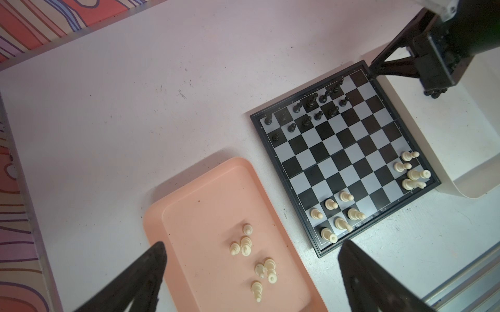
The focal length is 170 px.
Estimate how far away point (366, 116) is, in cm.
32.0
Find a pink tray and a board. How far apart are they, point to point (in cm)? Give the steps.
Pink tray: pixel (197, 219), depth ~ 30.1 cm
Board: pixel (339, 154), depth ~ 30.7 cm
Gap across the image ~ 27.0 cm
Depth gap = 30.7 - 30.1 = 0.6 cm
Straight-line distance = sqrt(gap across the image**2 + depth gap**2) = sqrt(27.0**2 + 0.6**2) = 27.0 cm
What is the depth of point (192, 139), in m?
0.33
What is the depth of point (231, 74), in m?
0.35
